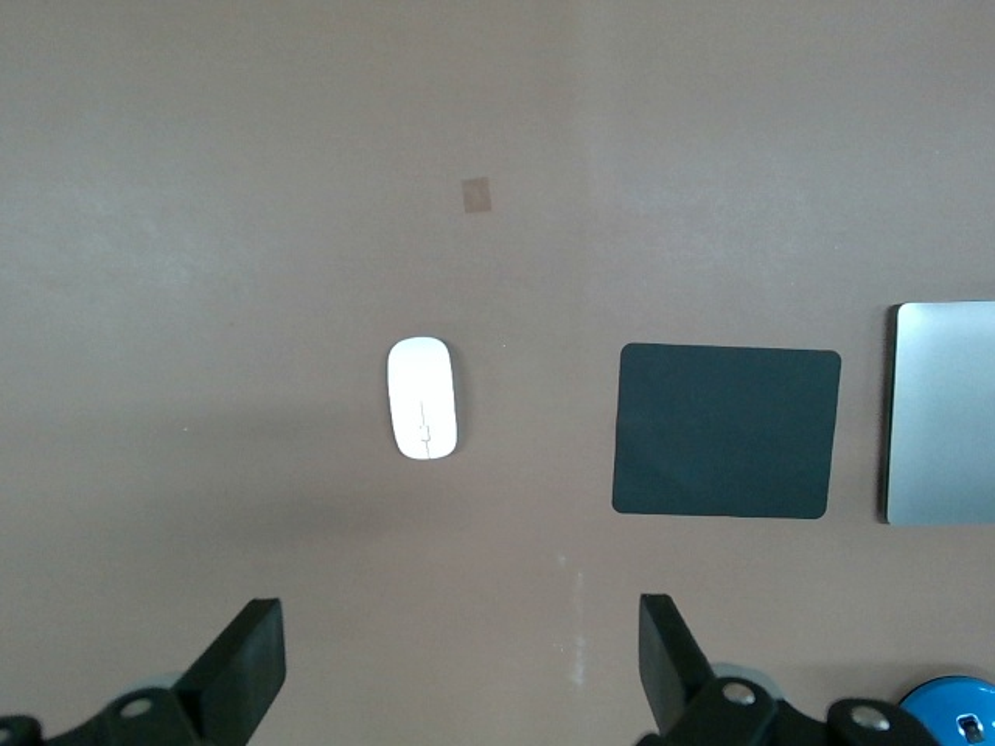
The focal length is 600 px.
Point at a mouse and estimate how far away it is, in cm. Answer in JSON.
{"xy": [420, 364], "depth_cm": 55.0}
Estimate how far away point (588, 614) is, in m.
0.587
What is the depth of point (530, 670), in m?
0.594
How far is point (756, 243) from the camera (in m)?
0.546
